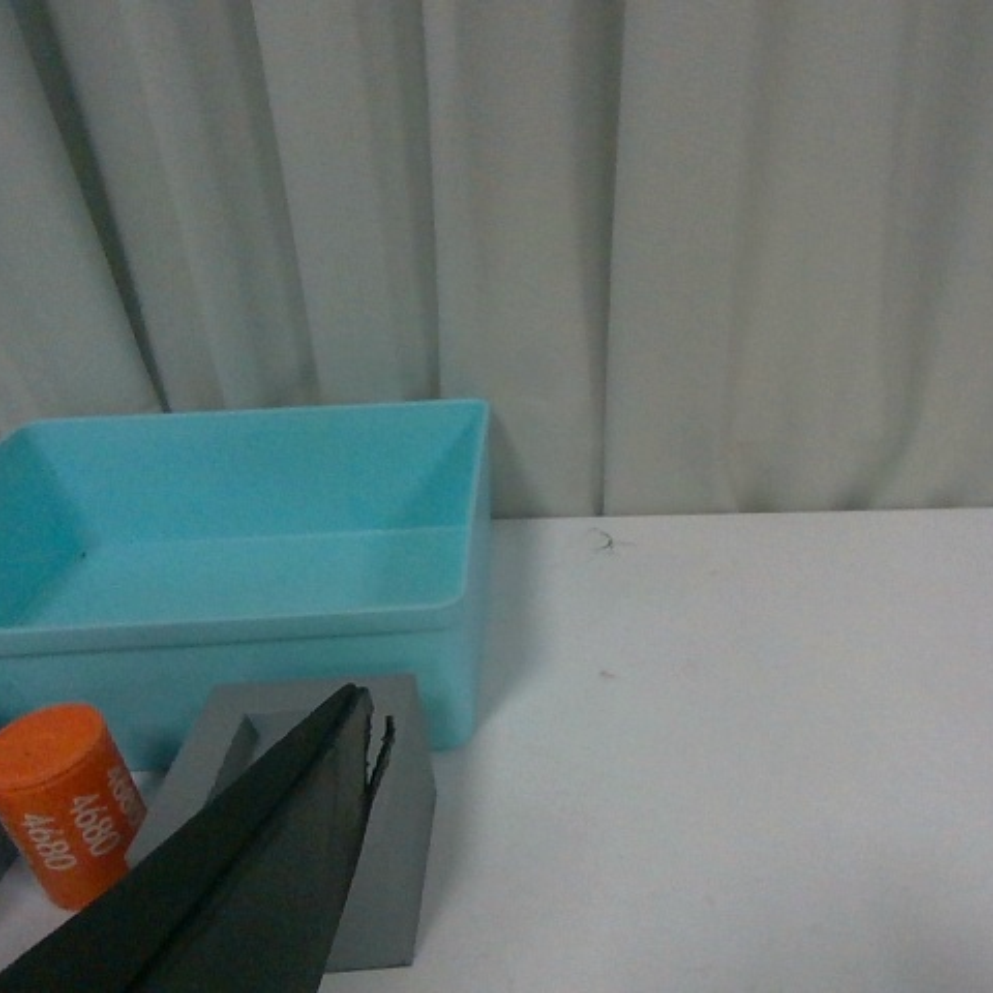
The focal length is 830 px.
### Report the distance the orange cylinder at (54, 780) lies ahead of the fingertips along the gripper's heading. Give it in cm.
14.7 cm

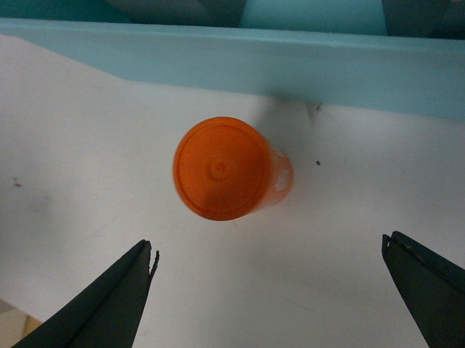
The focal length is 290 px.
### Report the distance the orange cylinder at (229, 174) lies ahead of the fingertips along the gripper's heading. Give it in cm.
3.8 cm

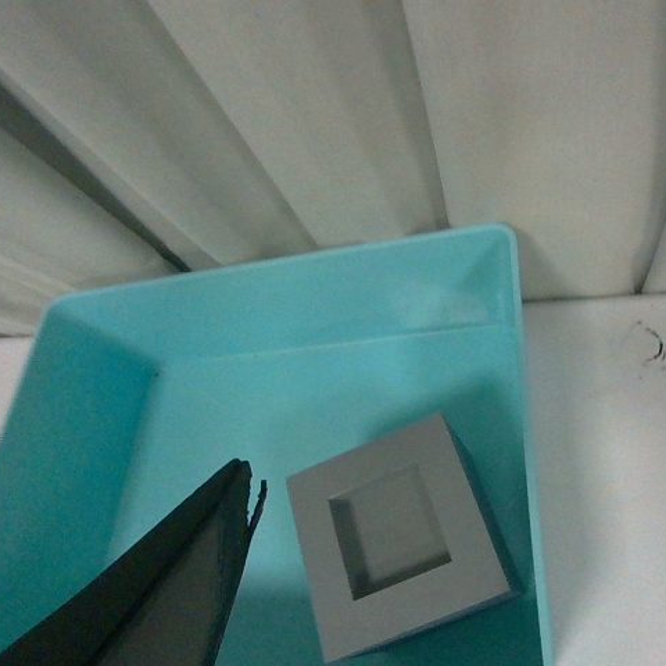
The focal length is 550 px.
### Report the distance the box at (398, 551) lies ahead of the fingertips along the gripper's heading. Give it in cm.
10.3 cm

